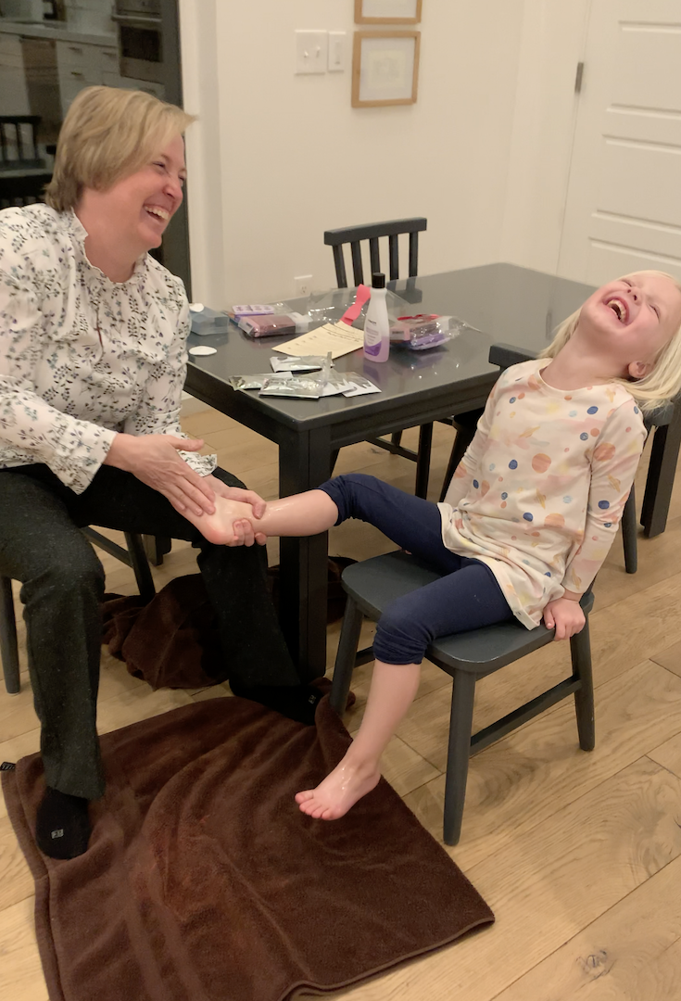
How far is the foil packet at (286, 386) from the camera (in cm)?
170.3
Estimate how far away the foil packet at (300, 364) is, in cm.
183.7
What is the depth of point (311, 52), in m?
3.115
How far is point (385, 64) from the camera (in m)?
3.361
